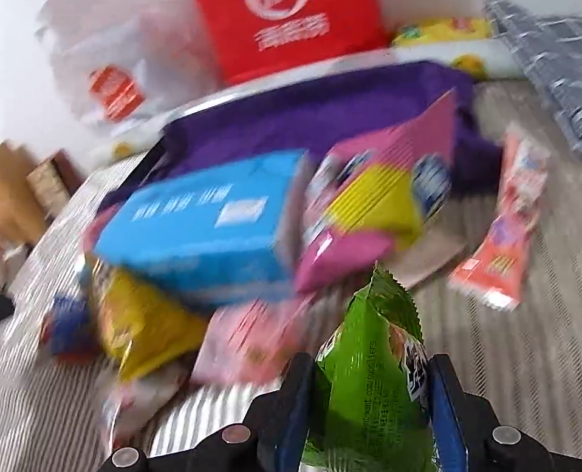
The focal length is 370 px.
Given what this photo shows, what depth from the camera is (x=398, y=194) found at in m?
0.159

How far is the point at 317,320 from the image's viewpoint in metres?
0.202

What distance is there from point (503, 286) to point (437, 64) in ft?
0.924

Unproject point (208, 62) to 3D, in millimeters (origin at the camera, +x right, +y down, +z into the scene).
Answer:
(-138, -266, 527)

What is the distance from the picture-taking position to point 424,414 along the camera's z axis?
91 mm

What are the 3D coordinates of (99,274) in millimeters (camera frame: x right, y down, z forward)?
(-113, 19, 198)

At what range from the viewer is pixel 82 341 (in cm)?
23.7

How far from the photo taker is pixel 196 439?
0.566 ft

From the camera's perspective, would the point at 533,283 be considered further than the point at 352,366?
Yes

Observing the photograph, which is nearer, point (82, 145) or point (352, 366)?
point (352, 366)

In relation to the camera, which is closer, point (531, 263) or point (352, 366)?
point (352, 366)

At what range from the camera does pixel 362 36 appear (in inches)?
16.39

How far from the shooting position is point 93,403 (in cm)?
21.7

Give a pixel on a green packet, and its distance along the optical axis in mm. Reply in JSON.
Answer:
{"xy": [373, 371], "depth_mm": 89}

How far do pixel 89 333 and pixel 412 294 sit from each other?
8.87 inches

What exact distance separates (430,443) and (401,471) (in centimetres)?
1.2

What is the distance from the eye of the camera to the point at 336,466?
0.090m

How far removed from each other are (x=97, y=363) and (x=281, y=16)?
1.415 feet
